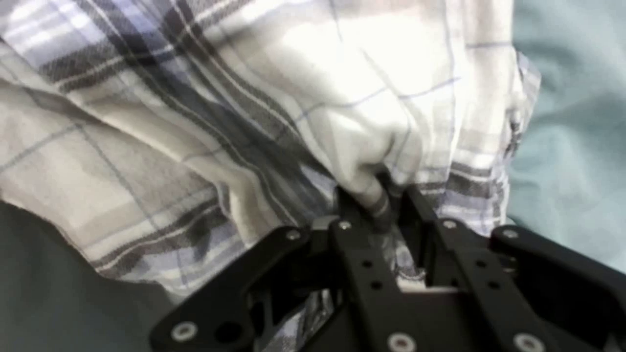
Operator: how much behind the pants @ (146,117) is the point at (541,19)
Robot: 0.037 metres
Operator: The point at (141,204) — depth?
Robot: 0.153 metres
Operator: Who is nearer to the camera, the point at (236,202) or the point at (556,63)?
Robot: The point at (236,202)
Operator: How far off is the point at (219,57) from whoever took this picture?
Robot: 0.135 metres
